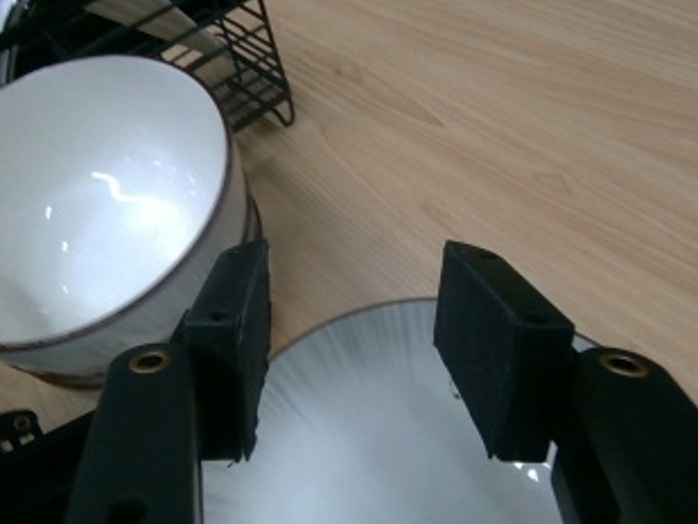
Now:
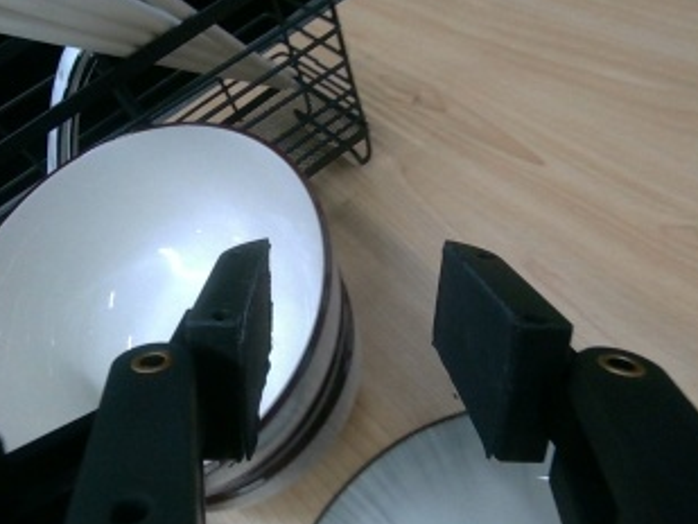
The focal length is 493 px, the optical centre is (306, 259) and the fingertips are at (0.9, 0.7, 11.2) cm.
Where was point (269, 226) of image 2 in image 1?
[193, 160]
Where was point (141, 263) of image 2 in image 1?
[75, 188]
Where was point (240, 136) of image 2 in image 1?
[170, 69]
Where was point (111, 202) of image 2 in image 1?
[47, 128]
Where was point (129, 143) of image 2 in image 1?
[64, 72]
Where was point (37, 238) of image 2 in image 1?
out of view
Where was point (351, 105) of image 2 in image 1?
[272, 67]
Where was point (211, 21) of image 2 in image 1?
out of view
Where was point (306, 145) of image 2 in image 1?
[229, 103]
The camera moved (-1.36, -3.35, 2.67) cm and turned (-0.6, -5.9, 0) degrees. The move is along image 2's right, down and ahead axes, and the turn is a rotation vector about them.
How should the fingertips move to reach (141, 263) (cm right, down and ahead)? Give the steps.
Same point in image 1: (75, 188)
Lens distortion: small
With the camera's turn undone = (75, 188) rotated by (0.6, 5.9, 0) degrees = (134, 186)
Shift in y = 186 - 263 = -77 px
Pixels from centre = 186 - 259 = -73 px
Depth = (focal length · move down - pixels from centre · move ahead) / shift = (493 · (-3.35) - (-73) · 2.67) / (-77) = (-1651.55 - (-194.91)) / (-77) = -1456.64 / (-77) = 18.9 cm
Right of the camera = (x - centre x) · depth / focal length = (141 - 306) · 18.9 / 493 = -6.3 cm
Down from the camera = (y - centre y) · depth / focal length = (263 - 259) · 18.9 / 493 = 0.2 cm
Offset = (right, down, depth) - fingertips = (-6.3, 0.2, 18.9) - (0.9, 0.7, 11.2) = (-7.2, -0.5, 7.7) cm
Would closing now pinch that exact spot? no
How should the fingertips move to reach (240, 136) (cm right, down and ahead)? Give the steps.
Same point in image 1: (170, 69)
Lens distortion: small
With the camera's turn undone = (170, 69) rotated by (0.6, 5.9, 0) degrees = (223, 67)
Shift in y = 67 - 136 = -69 px
Pixels from centre = 67 - 259 = -192 px
Depth = (focal length · move down - pixels from centre · move ahead) / shift = (493 · (-3.35) - (-192) · 2.67) / (-69) = (-1651.55 - (-512.64)) / (-69) = -1138.91 / (-69) = 16.5 cm
Right of the camera = (x - centre x) · depth / focal length = (240 - 306) · 16.5 / 493 = -2.2 cm
Down from the camera = (y - centre y) · depth / focal length = (136 - 259) · 16.5 / 493 = -4.1 cm
Offset = (right, down, depth) - fingertips = (-2.2, -4.1, 16.5) - (0.9, 0.7, 11.2) = (-3.1, -4.8, 5.3) cm
Would closing now pinch that exact spot? no
